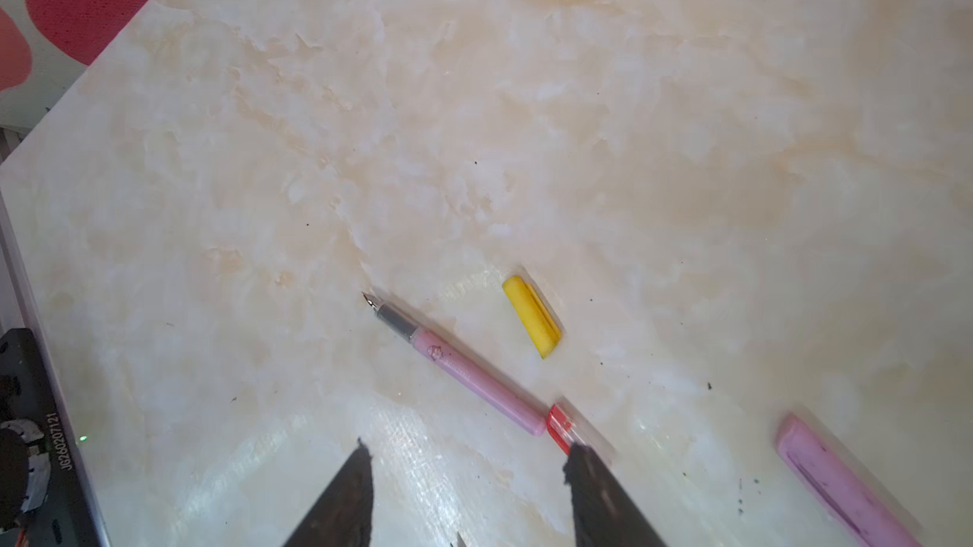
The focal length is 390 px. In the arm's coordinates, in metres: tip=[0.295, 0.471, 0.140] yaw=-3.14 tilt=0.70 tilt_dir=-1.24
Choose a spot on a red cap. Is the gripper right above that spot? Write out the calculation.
Red cap: pixel (563, 426)
Where the gripper would land: (527, 387)
Error right in the image ≈ 0.017 m
Error up in the image ≈ -0.017 m
Image right, in the arm's axes = (cos(yaw), sin(yaw)) = (cos(-3.14), sin(-3.14)) = (-1.000, -0.002)
Image up, in the arm's axes = (-sin(yaw), cos(yaw)) = (0.002, -1.000)
Move = error right × image right + error up × image up = 0.017 × (-1.000, -0.002) + (-0.017) × (0.002, -1.000) = (-0.017, 0.017) m
Target = tip + move = (0.295, 0.471) + (-0.017, 0.017) = (0.278, 0.488) m
Distance to move = √((-0.017)² + 0.017²) = 0.024 m
Lined up (within 0.02 m)? 0.024 ≥ 0.02, so no
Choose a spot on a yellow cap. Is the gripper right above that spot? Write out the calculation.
Yellow cap: pixel (532, 316)
Where the gripper would land: (527, 387)
Error right in the image ≈ 0.004 m
Error up in the image ≈ 0.035 m
Image right, in the arm's axes = (cos(yaw), sin(yaw)) = (cos(-3.14), sin(-3.14)) = (-1.000, -0.002)
Image up, in the arm's axes = (-sin(yaw), cos(yaw)) = (0.002, -1.000)
Move = error right × image right + error up × image up = 0.004 × (-1.000, -0.002) + 0.035 × (0.002, -1.000) = (-0.004, -0.035) m
Target = tip + move = (0.295, 0.471) + (-0.004, -0.035) = (0.291, 0.436) m
Distance to move = √((-0.004)² + (-0.035)²) = 0.035 m
Lined up (within 0.02 m)? 0.035 ≥ 0.02, so no
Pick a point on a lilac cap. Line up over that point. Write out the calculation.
Lilac cap: pixel (850, 493)
Where the gripper would land: (527, 387)
Error right in the image ≈ 0.131 m
Error up in the image ≈ -0.033 m
Image right, in the arm's axes = (cos(yaw), sin(yaw)) = (cos(-3.14), sin(-3.14)) = (-1.000, -0.002)
Image up, in the arm's axes = (-sin(yaw), cos(yaw)) = (0.002, -1.000)
Move = error right × image right + error up × image up = 0.131 × (-1.000, -0.002) + (-0.033) × (0.002, -1.000) = (-0.131, 0.033) m
Target = tip + move = (0.295, 0.471) + (-0.131, 0.033) = (0.164, 0.504) m
Distance to move = √((-0.131)² + 0.033²) = 0.135 m
Lined up before the move (within 0.02 m)? 0.135 ≥ 0.02, so no
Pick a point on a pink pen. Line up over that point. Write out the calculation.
Pink pen: pixel (467, 374)
Where the gripper would land: (527, 387)
Error right in the image ≈ -0.032 m
Error up in the image ≈ 0.006 m
Image right, in the arm's axes = (cos(yaw), sin(yaw)) = (cos(-3.14), sin(-3.14)) = (-1.000, -0.002)
Image up, in the arm's axes = (-sin(yaw), cos(yaw)) = (0.002, -1.000)
Move = error right × image right + error up × image up = -0.032 × (-1.000, -0.002) + 0.006 × (0.002, -1.000) = (0.032, -0.006) m
Target = tip + move = (0.295, 0.471) + (0.032, -0.006) = (0.327, 0.465) m
Distance to move = √(0.032² + (-0.006)²) = 0.033 m
Lined up before the move (within 0.02 m)? 0.033 ≥ 0.02, so no
